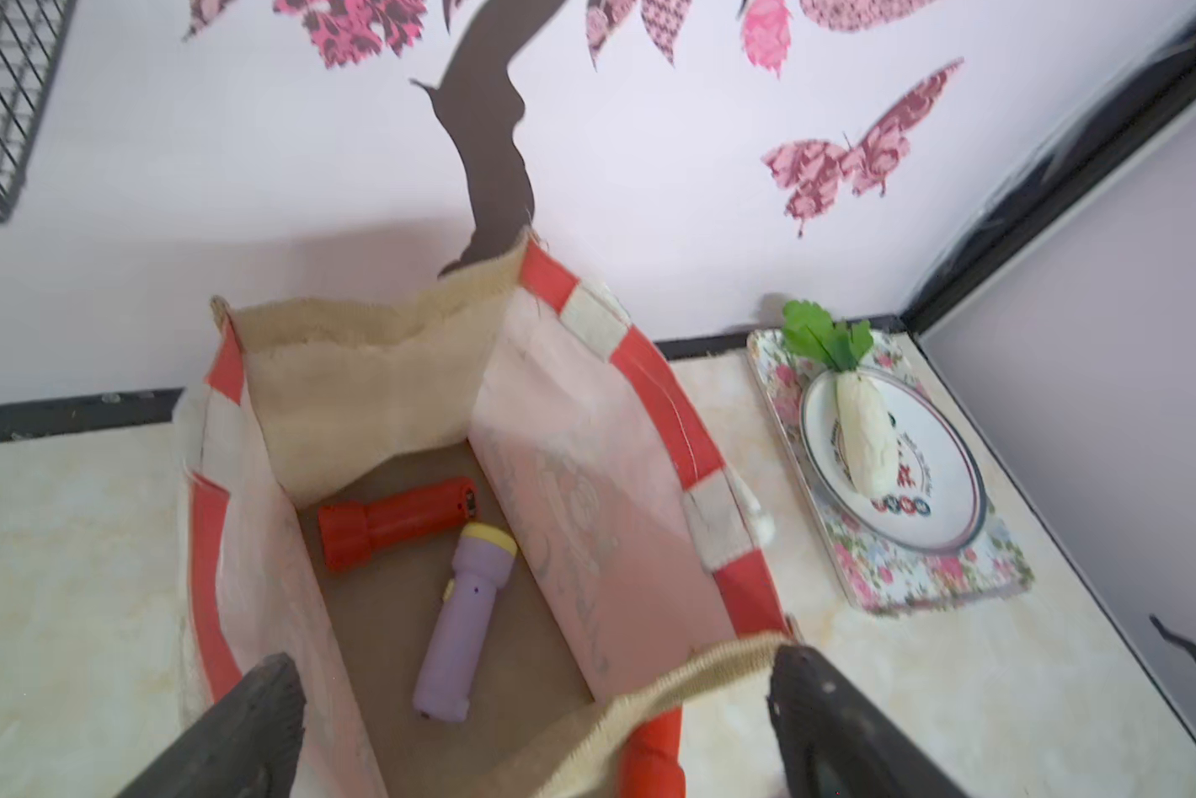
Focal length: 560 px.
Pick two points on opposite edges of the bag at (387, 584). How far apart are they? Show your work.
Actual size ≈ 23.8 cm
Edge pixels: (184, 625), (759, 510)
Size in pixels = sqrt((759 - 184)^2 + (625 - 510)^2) = 586 px
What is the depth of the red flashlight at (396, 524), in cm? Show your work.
Actual size ≈ 11.5 cm
Edge pixels: (321, 541), (475, 508)
Size in pixels = sqrt((475 - 321)^2 + (541 - 508)^2) = 157 px
Depth = focal length * actual size / size in pixels = 560 * 11.5 / 157 = 41.0 cm
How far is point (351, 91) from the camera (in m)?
0.356
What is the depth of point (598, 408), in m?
0.360
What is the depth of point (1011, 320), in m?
0.691
